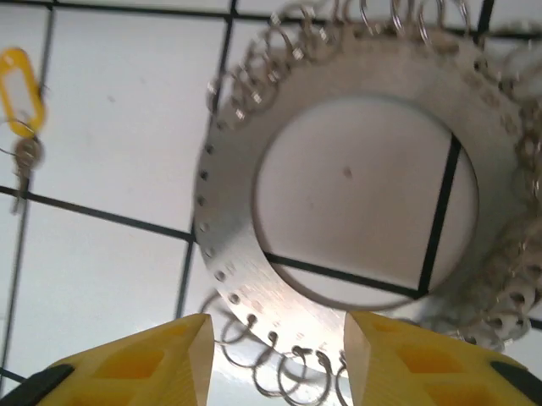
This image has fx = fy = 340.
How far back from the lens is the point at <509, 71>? 11.9 cm
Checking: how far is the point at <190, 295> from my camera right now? 15.5 cm
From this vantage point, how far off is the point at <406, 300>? 13.1 cm
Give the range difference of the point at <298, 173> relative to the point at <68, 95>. -2.9 cm
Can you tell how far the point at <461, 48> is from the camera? 12.3 cm
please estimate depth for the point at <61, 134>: 17.1 cm
